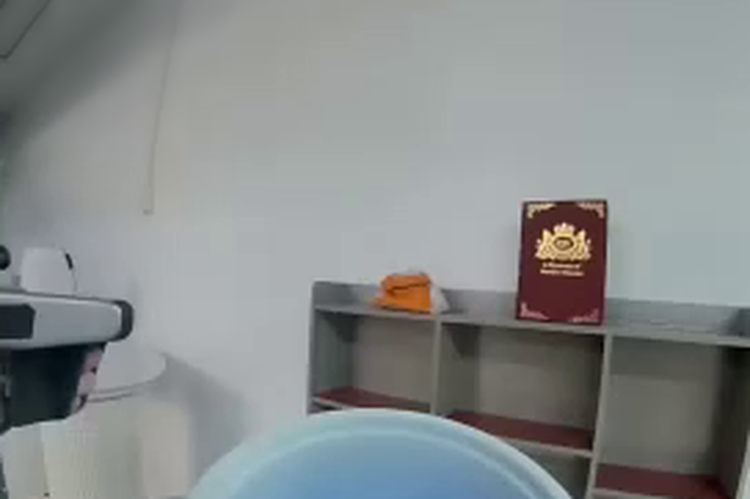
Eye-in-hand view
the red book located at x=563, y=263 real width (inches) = 6
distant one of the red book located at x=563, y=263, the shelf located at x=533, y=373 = shelf
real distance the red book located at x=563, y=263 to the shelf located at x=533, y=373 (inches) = 10
